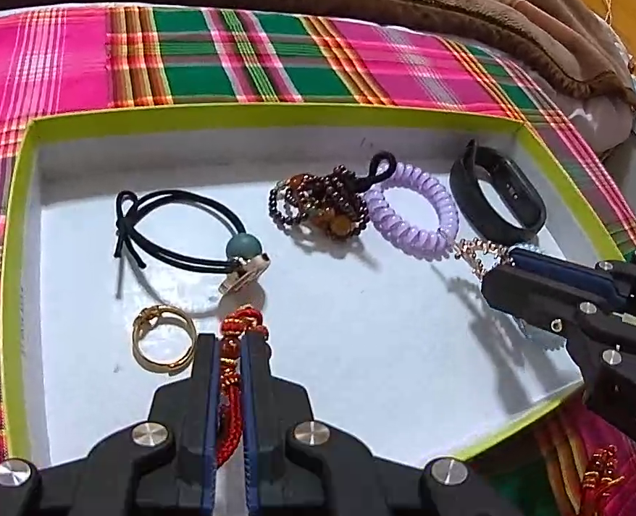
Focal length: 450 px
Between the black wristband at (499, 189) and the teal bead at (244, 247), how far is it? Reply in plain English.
Taking depth into account, the teal bead at (244, 247) and the black wristband at (499, 189) are 17.1 cm apart.

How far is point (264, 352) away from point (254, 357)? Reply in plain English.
Straight-line distance, point (264, 352) to point (254, 357): 0.4 cm.

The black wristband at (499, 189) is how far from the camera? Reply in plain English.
From where the picture was taken, the black wristband at (499, 189) is about 25.3 cm away.

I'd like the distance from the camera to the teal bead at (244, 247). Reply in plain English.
The camera is separated from the teal bead at (244, 247) by 15.7 cm.

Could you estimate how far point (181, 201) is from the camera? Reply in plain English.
In camera coordinates, point (181, 201) has a depth of 17.5 cm.

